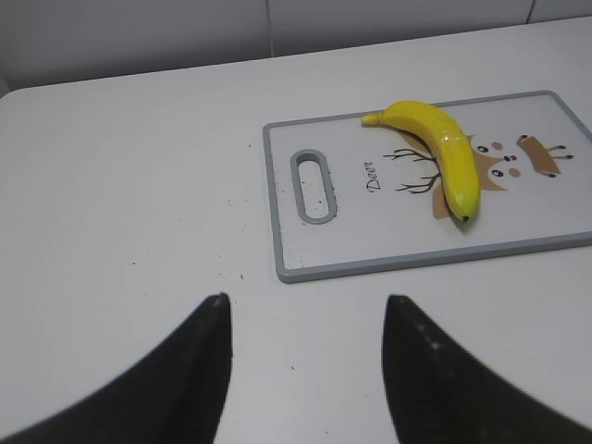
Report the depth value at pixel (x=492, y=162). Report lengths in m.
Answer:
About 0.495 m.
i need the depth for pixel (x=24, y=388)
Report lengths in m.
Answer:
About 0.361 m.
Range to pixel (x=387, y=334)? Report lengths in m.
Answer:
About 0.115 m.
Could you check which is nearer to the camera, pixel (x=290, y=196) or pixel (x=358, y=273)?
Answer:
Pixel (x=358, y=273).
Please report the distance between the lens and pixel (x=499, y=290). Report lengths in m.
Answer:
About 0.397 m.
